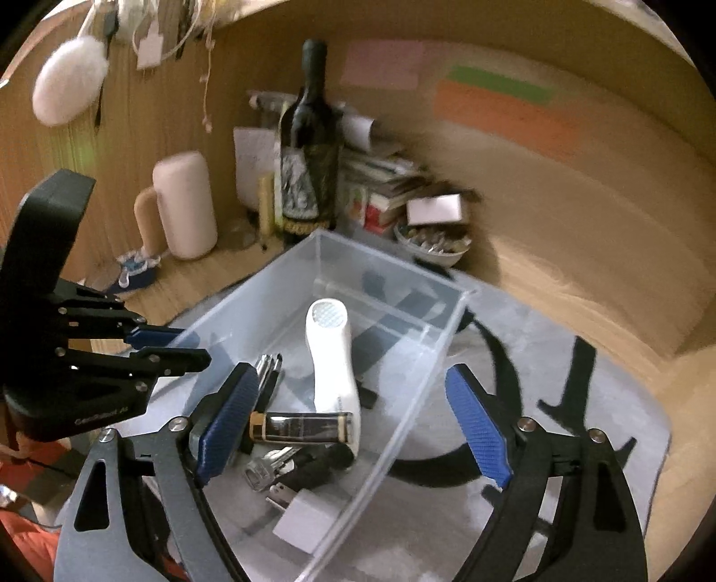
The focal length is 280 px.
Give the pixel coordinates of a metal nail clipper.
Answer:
[268, 371]

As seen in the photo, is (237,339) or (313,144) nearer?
(237,339)

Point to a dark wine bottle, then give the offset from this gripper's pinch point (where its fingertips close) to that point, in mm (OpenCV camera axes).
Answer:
[309,148], offset (-47, -201, 143)

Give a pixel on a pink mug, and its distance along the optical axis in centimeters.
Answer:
(183, 201), 30.5 centimeters

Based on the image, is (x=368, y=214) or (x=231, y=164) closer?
(x=368, y=214)

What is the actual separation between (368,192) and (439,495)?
1.127 feet

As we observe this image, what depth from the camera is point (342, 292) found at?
302 mm

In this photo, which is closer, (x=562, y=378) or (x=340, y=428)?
(x=340, y=428)

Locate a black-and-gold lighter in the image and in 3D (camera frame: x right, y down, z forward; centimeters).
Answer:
(300, 427), at (-3.6, 9.1, 17.7)

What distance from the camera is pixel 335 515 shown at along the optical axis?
127mm

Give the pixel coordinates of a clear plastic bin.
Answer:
[394, 452]

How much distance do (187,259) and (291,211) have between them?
19.0 cm

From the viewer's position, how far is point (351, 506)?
0.106 metres

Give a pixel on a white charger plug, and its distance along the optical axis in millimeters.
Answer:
(304, 514), 123 millimeters

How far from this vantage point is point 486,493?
162 mm

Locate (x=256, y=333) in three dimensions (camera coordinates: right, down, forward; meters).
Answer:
(-0.088, 0.033, 0.246)

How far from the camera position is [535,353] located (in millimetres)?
269

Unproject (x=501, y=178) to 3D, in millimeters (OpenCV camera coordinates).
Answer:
(208, -164, 315)

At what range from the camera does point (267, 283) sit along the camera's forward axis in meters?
0.235

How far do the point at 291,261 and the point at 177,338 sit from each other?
0.127 meters

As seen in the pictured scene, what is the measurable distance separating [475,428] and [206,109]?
473 millimetres

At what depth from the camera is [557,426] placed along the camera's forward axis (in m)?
0.201

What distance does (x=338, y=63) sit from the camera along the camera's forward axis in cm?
36.1
